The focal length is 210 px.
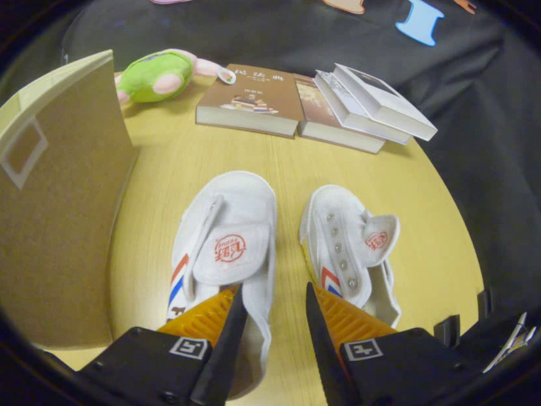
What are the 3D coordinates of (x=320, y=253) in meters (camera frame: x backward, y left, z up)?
(-0.187, -0.045, -0.053)

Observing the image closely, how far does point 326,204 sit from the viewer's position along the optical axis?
0.209 m

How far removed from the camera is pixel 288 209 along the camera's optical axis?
0.862 feet

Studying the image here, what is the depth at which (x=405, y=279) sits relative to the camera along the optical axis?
0.763 feet

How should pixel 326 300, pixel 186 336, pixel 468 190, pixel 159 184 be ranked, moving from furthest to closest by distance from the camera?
pixel 468 190 > pixel 159 184 > pixel 326 300 > pixel 186 336

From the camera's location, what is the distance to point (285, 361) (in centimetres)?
15.3

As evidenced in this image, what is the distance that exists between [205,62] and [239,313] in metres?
0.453

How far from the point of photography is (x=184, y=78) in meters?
0.286

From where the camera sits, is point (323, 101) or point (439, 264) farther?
point (323, 101)

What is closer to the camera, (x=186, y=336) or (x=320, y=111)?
(x=186, y=336)

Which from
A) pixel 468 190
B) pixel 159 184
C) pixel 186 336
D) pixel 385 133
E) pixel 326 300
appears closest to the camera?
pixel 186 336

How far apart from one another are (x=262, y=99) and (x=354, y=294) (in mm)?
359

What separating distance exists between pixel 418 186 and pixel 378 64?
0.586m

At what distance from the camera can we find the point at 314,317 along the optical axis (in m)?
0.099

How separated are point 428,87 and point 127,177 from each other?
1.041 metres

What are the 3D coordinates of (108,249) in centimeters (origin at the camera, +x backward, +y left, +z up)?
(-17.6, 17.5, -5.6)

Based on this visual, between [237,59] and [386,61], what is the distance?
0.548 meters

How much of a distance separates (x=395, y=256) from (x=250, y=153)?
268 millimetres

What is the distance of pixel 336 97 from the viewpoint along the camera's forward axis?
36.1 cm

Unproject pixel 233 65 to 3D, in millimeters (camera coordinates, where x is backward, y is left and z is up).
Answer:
(-440, 102, 405)

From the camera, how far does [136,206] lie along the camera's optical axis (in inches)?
8.47

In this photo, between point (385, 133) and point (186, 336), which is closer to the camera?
point (186, 336)

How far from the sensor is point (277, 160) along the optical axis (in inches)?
12.18
